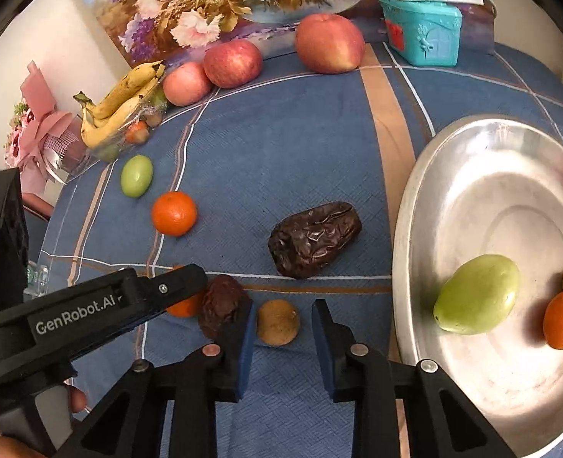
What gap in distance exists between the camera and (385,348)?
107mm

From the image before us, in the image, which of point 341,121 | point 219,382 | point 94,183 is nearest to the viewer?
point 219,382

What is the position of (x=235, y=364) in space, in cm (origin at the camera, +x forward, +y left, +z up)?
(6.9, 1.6, -4.5)

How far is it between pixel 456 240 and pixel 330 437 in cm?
14.0

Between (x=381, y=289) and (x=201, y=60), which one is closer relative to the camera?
(x=381, y=289)

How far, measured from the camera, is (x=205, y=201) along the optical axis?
0.195 metres

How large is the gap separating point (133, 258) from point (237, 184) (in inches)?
5.29

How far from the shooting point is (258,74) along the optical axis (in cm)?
25.6

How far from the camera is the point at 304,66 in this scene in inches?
9.24

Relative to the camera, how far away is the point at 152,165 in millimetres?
244

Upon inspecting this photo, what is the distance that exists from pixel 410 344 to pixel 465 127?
0.135 meters

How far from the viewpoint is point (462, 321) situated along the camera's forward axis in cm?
7.8

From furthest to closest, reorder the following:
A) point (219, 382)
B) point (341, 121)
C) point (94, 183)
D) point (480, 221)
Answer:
1. point (94, 183)
2. point (341, 121)
3. point (480, 221)
4. point (219, 382)

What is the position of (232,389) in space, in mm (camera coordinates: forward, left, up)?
(58, 15, -49)

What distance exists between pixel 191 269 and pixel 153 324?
88 millimetres

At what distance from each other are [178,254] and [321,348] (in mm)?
145

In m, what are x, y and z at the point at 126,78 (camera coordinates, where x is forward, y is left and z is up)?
(0.234, 0.225, 0.227)

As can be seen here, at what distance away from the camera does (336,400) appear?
0.200 ft

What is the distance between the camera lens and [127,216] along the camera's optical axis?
238mm

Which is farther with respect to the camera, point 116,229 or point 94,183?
point 94,183

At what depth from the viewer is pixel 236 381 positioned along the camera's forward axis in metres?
0.062

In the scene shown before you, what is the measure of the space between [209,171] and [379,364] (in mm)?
202

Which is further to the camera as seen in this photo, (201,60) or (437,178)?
(201,60)
